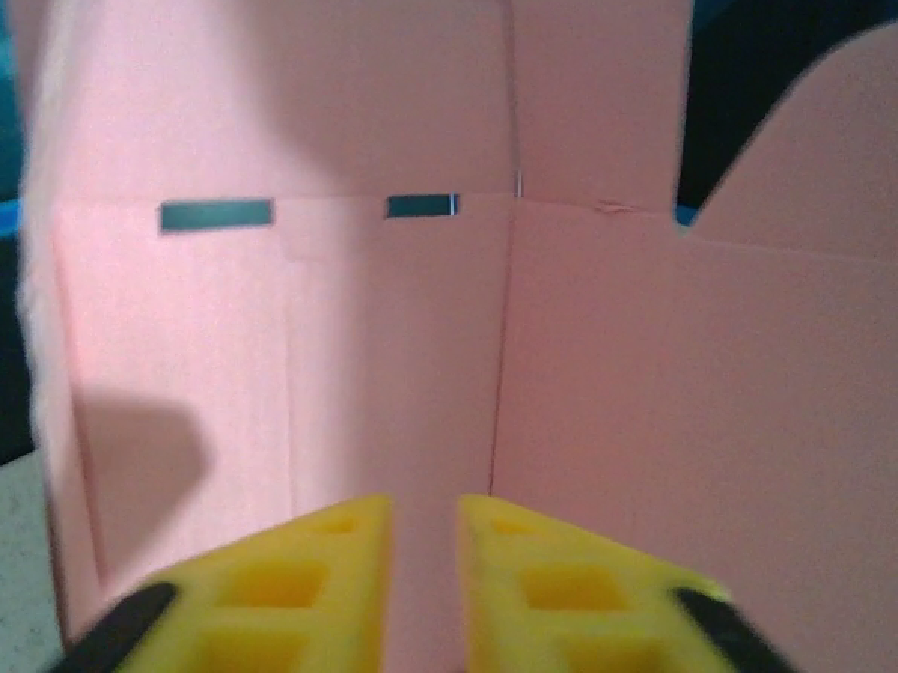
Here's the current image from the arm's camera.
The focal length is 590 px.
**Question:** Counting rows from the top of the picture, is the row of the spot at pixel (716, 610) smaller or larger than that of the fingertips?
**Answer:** larger

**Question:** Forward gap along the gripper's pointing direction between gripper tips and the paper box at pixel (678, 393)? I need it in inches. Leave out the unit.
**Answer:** 1.4

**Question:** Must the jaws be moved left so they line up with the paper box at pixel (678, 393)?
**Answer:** no

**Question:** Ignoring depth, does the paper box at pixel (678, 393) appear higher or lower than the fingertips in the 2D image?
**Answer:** higher

